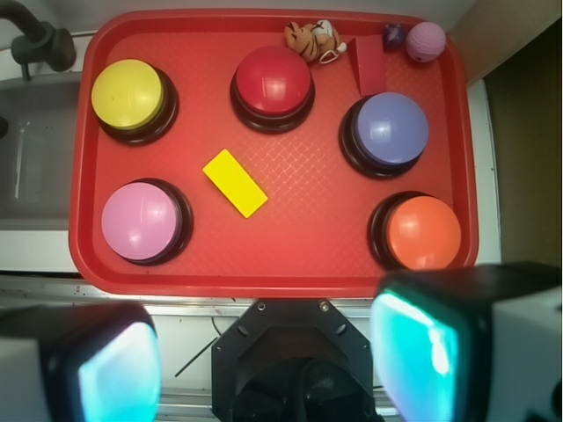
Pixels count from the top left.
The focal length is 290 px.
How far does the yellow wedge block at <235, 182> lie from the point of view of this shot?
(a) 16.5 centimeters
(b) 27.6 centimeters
b
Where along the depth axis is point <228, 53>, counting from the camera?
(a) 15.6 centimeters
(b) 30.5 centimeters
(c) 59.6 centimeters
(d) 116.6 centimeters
b
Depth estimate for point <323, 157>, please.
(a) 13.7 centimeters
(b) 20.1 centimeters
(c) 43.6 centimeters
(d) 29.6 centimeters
d
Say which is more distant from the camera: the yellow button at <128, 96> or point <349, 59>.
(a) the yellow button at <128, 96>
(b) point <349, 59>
b
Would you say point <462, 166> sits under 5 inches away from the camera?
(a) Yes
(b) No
b
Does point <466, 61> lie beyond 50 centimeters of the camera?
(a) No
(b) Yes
a
